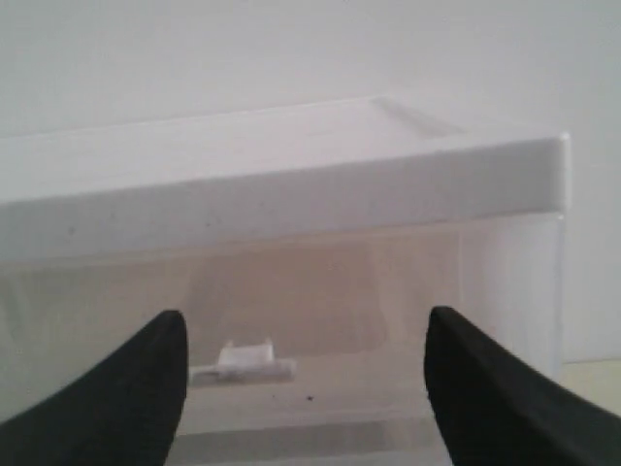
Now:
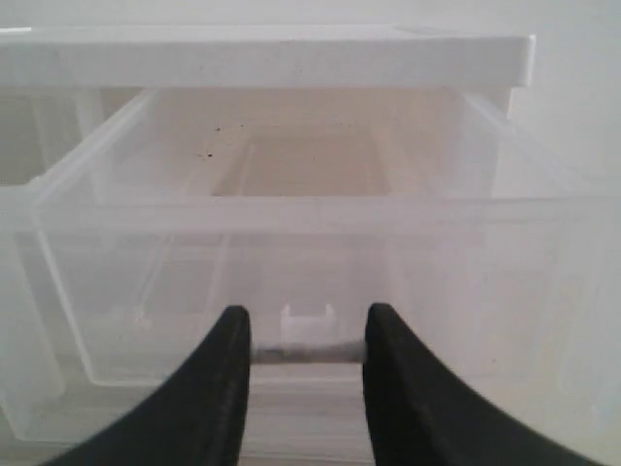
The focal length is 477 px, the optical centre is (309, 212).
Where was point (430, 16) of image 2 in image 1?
[412, 85]
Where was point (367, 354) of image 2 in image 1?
on the gripper
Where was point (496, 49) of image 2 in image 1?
[513, 163]
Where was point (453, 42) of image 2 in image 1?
[445, 158]
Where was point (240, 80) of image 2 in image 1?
[135, 242]
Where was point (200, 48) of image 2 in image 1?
[70, 204]
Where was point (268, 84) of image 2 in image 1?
[178, 245]
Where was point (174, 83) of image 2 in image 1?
[39, 256]
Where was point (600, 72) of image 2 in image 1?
[619, 124]
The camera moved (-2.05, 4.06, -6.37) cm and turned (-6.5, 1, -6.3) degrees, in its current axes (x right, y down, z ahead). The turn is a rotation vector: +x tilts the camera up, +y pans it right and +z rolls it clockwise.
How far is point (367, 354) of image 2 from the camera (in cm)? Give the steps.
In image 1: it moves with the camera, so can't triangulate
Depth by eye ≈ 10.4 cm
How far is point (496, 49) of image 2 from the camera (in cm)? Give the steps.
In image 1: (513, 163)
Lens distortion: small
Without the rotation = (513, 163) rotated by (6.5, -1, 6.3) degrees = (513, 131)
Parallax in y = 131 − 49 = 82 px
Pixels from centre = 131 − 212 = -81 px
Depth = (focal length × move down − pixels from centre × move ahead) / parallax = (477 × 4.06 − (-81) × (-6.37)) / 82 = (1936.62 − 515.97) / 82 = 1420.65 / 82 = 17.3 cm
